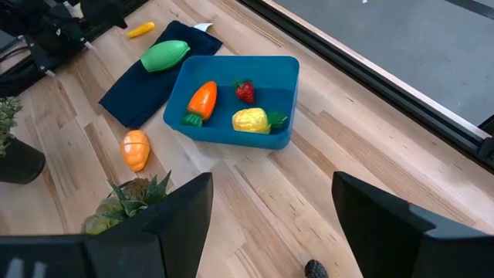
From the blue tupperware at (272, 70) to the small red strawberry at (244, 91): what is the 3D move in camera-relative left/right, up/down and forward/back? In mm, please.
left: 43 millimeters, then down: 30 millimeters, then forward: 10 millimeters
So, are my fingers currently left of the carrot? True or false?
false
